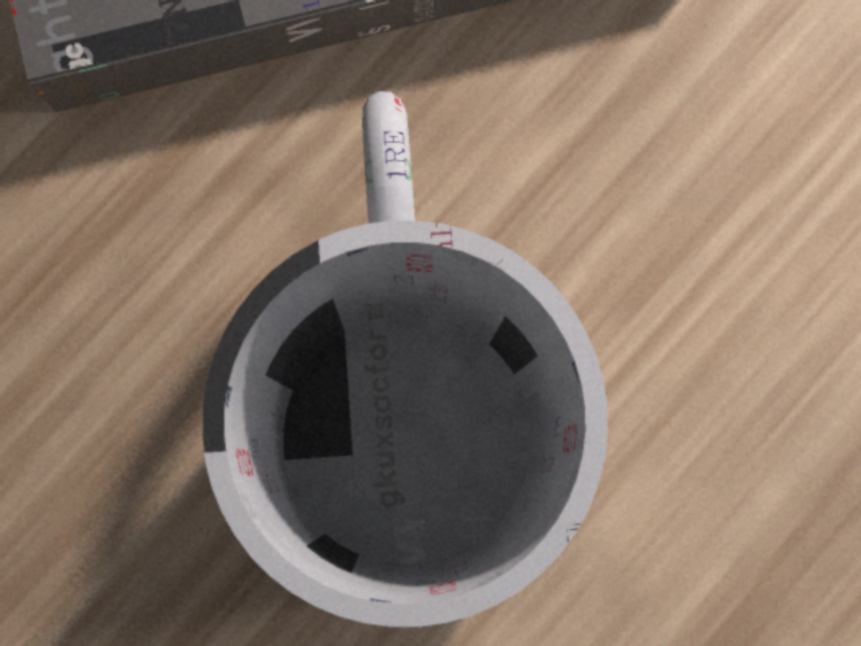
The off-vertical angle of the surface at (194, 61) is 0 degrees.
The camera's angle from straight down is 7 degrees.
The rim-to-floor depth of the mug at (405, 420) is 0.10 m.
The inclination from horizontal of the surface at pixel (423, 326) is 0 degrees.
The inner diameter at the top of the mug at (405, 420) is 0.07 m.
